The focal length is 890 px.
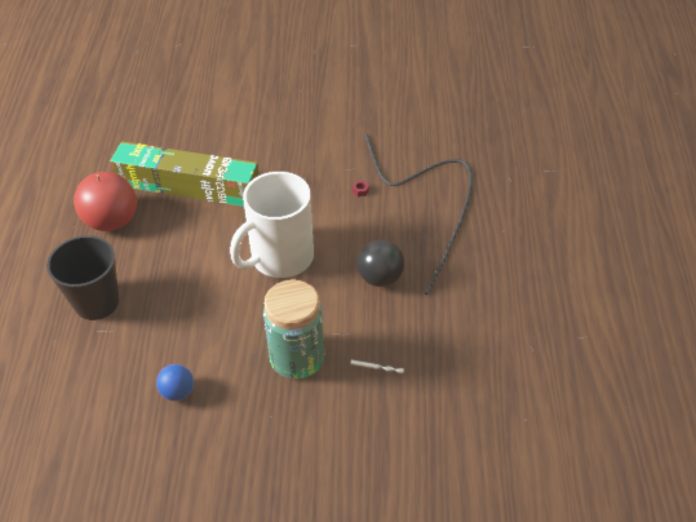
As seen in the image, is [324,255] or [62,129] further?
[62,129]

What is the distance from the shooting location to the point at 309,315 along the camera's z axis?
913mm

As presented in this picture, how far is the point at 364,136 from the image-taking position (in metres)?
1.248

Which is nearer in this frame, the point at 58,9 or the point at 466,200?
the point at 466,200

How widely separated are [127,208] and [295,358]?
31.6 cm

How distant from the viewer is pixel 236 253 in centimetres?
102.8

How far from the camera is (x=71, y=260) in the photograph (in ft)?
3.409

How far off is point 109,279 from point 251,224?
17.2cm

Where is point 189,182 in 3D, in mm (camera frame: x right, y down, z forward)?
(-206, -101, 1153)

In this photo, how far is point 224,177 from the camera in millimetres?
1134

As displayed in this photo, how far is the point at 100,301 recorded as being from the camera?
101.9 centimetres

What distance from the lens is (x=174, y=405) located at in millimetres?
970

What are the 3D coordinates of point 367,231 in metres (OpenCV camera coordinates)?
(0.025, -0.037, 1.133)

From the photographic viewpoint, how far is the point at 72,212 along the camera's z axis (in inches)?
45.72

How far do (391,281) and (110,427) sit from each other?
0.357 metres

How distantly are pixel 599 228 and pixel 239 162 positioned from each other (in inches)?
18.47
